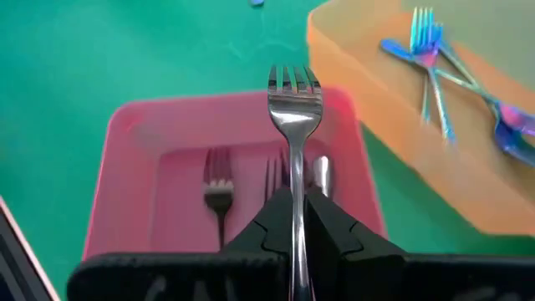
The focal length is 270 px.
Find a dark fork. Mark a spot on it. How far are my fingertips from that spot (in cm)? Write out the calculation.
Where the fingertips would meet: pixel (297, 198), depth ≈ 10.9 cm
Dark fork: pixel (218, 189), depth ≈ 23.5 cm
Forward = object depth − fingertip depth = 23.5 − 10.9 = 12.6 cm
Right of the fingertips ≈ -5.6 cm
Down from the fingertips ≈ 1.4 cm
Distance = √(forward² + right² + down²) = √(12.6² + (-5.6)² + 1.4²) = 13.9 cm
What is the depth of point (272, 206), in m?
0.084
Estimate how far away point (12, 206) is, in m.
0.247
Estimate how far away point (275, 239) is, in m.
0.064
